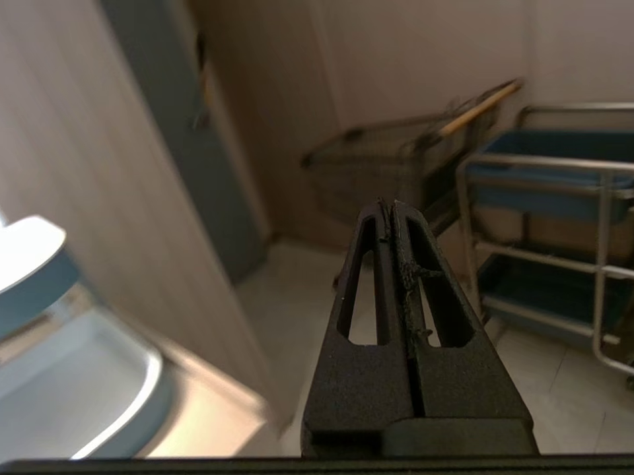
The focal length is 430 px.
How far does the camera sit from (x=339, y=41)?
5.847 feet

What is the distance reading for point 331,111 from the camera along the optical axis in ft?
6.627

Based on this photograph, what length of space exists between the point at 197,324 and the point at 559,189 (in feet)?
3.728

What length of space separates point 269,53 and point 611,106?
4.840 ft

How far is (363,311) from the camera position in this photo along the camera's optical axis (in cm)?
200.1

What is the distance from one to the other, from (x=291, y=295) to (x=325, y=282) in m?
0.200

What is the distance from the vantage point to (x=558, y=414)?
150.5 centimetres

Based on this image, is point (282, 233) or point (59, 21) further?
point (282, 233)

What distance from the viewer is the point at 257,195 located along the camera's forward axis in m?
2.753

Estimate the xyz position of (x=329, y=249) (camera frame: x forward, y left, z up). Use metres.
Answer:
(2.608, -0.076, -0.075)

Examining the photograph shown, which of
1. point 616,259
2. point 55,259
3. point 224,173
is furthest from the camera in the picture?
point 224,173

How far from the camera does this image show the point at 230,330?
1.422m

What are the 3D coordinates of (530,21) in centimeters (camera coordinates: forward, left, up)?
(129.0, -66.9, 67.8)

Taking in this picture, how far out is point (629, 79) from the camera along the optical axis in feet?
3.920

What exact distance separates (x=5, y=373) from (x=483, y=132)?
1.498 meters

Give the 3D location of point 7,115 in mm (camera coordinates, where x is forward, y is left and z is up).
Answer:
(916, 619, 245)

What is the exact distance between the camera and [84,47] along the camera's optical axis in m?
1.012

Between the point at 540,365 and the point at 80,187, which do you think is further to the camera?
the point at 540,365

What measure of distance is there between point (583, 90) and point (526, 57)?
213 mm

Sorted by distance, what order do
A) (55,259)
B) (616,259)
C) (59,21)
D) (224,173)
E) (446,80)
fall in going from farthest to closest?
(224,173) → (446,80) → (616,259) → (59,21) → (55,259)

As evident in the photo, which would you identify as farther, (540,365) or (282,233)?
(282,233)

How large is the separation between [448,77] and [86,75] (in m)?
1.171

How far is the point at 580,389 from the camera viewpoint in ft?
5.118
